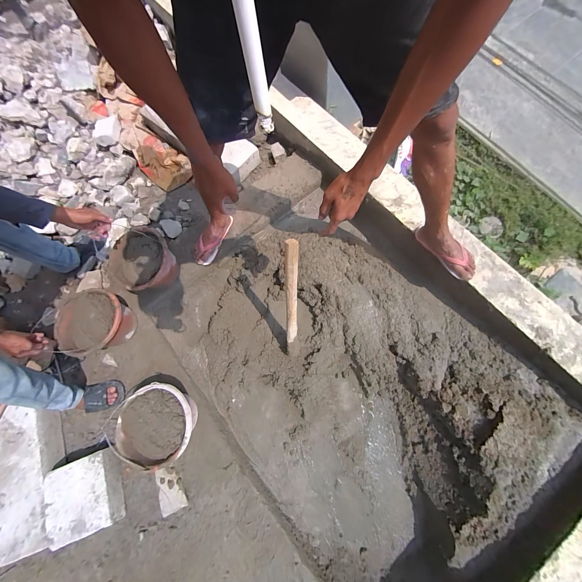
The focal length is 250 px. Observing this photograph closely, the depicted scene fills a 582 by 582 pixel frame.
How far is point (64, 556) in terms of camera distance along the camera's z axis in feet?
2.939

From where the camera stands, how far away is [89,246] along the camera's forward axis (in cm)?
120.5

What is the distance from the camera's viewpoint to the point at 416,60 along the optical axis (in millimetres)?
308

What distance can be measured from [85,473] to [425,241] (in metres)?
1.465

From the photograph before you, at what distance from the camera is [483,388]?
86.2cm

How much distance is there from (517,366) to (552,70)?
1790mm

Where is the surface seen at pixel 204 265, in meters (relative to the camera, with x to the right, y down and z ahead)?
(-0.370, -0.111, 1.067)

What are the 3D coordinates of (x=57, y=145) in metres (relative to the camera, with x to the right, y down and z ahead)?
(-1.186, -0.740, 1.263)

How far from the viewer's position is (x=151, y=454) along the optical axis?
2.512ft

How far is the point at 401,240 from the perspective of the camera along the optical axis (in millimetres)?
1126

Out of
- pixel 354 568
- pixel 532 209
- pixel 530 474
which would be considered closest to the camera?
pixel 530 474

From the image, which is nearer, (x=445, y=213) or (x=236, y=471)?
(x=445, y=213)

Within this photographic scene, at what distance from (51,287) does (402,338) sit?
1.551m

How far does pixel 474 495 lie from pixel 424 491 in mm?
159

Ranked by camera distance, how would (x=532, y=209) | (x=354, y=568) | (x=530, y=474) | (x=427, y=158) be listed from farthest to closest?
1. (x=532, y=209)
2. (x=354, y=568)
3. (x=530, y=474)
4. (x=427, y=158)

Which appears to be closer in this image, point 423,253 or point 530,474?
point 530,474

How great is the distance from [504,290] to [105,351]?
1544mm

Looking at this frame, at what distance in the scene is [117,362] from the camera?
39.43 inches

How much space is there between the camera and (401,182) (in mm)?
1000

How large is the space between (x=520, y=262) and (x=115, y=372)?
1.858m

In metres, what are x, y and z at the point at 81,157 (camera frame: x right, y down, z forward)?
(-1.052, -0.669, 1.245)

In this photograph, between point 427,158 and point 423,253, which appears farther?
point 423,253

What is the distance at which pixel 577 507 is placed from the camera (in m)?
0.734
